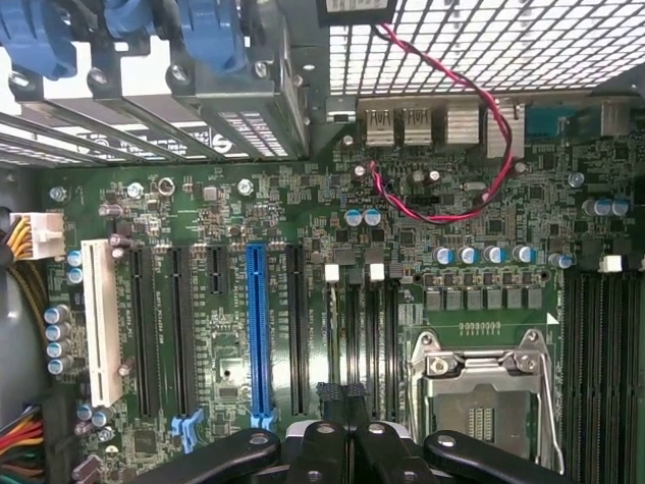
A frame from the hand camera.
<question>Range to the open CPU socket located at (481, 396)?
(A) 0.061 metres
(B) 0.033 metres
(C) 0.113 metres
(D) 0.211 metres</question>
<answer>(D)</answer>
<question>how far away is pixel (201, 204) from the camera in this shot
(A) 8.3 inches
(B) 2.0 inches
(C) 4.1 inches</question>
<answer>(A)</answer>
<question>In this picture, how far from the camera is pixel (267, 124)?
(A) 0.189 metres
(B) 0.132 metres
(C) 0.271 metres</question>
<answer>(B)</answer>
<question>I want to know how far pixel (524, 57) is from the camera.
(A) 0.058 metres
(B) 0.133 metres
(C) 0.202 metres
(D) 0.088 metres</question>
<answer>(B)</answer>
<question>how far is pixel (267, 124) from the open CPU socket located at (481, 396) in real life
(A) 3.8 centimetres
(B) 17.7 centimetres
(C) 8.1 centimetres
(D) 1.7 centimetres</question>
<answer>(B)</answer>
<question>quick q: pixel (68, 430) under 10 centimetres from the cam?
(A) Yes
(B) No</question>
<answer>(B)</answer>
